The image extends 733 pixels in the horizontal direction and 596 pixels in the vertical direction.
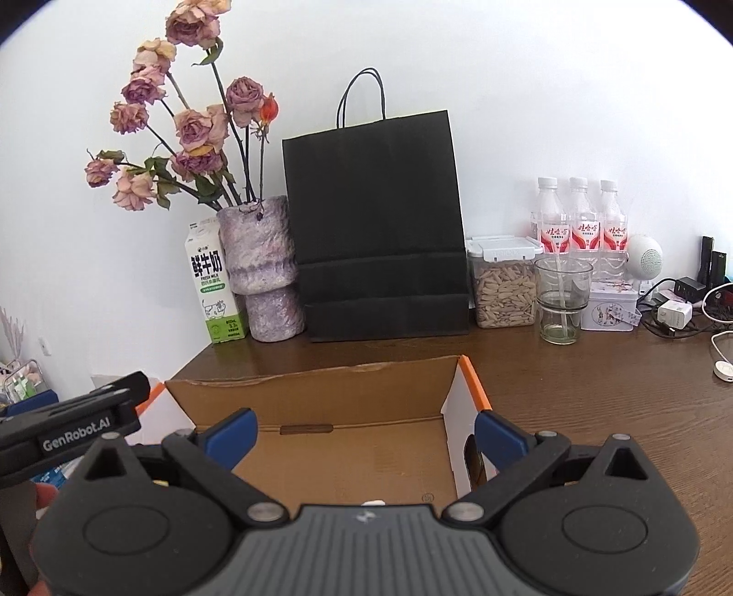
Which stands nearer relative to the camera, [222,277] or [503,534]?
[503,534]

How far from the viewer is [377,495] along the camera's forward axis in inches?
10.19

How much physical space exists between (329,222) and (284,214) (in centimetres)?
9.2

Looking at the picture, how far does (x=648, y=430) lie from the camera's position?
244 mm

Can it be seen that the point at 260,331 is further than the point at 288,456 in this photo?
Yes

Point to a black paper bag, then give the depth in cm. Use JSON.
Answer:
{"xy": [374, 225], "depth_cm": 47.7}

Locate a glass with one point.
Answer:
(561, 298)

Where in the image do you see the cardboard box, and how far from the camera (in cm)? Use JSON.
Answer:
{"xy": [321, 394], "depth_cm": 33.4}

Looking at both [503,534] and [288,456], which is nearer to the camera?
[503,534]

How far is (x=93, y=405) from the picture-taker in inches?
4.81

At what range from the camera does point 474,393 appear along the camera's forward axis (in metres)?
0.257

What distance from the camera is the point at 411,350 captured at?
493mm

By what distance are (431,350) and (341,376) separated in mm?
198

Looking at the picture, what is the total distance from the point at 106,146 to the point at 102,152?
12.20 inches

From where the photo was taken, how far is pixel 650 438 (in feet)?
0.772

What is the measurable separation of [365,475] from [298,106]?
59.0 centimetres

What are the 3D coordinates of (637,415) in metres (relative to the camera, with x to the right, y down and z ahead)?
(0.285, 0.089, 0.269)

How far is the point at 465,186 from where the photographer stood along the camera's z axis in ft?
1.725

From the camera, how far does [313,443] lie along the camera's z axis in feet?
1.080

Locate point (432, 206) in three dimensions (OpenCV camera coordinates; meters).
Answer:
(0.089, -0.171, 0.443)
